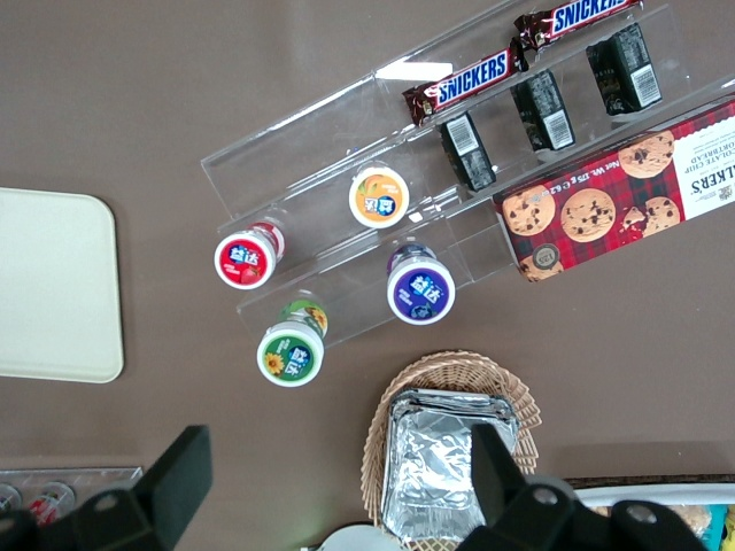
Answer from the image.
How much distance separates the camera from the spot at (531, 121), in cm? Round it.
Seen from the camera, the spot at (531, 121) lies at a depth of 44 cm.
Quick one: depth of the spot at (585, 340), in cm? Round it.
From the viewpoint of this photo, the spot at (585, 340) is 61 cm away.
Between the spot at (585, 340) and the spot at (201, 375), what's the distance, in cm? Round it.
The distance from the spot at (585, 340) to the spot at (201, 375) is 52 cm.
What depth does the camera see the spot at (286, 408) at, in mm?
The camera sees the spot at (286, 408) at a depth of 631 mm.
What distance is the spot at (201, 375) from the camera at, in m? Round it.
Looking through the camera, the spot at (201, 375) is about 0.62 m away.
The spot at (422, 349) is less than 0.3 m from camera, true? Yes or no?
No.
